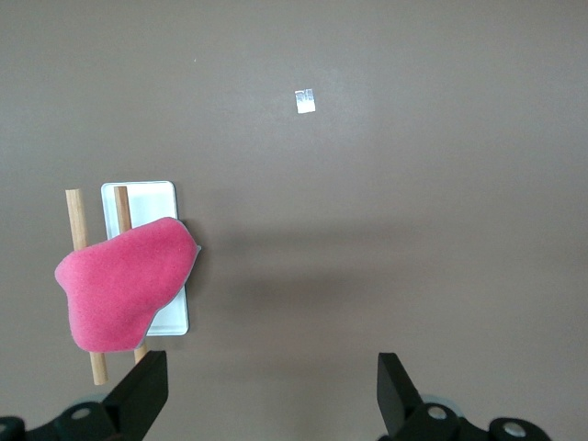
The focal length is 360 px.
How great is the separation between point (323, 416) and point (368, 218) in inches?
13.18

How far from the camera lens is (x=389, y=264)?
530mm

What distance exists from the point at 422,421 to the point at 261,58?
0.479 m

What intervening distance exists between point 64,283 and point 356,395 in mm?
448

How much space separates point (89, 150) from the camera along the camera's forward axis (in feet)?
1.663

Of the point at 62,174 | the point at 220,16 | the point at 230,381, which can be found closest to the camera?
the point at 220,16

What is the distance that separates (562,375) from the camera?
55.8cm

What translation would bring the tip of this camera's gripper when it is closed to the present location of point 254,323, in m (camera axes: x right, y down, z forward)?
(-0.056, 0.092, 0.387)

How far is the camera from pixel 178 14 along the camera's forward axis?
472 mm

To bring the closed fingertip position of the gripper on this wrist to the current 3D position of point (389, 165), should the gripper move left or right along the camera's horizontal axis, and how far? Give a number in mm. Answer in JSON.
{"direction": "right", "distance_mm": 141}

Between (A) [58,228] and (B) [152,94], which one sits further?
(A) [58,228]

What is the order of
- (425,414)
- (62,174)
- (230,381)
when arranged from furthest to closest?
(230,381), (62,174), (425,414)

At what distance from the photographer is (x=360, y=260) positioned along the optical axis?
53.0 centimetres

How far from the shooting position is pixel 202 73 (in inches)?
19.10

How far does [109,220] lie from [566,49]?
2.221 ft

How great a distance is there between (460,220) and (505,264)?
0.098 metres

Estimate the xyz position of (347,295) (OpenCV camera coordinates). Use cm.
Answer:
(7.7, 10.7, 54.0)

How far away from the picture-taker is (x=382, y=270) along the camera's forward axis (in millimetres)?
532

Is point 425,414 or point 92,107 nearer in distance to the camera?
point 425,414

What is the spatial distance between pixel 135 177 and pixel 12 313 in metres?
0.302

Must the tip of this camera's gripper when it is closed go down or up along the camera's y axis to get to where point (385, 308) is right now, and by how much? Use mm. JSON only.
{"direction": "down", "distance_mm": 66}

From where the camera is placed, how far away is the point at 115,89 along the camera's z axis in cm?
49.1

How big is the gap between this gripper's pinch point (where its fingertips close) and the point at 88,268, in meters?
0.324

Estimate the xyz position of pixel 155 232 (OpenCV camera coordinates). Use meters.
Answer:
(-0.174, 0.010, 0.438)

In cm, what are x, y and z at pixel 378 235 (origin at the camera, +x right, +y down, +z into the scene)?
(12.0, 1.6, 52.2)

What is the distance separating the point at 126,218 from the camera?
1.400 feet

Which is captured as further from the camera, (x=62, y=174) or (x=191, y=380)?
(x=191, y=380)
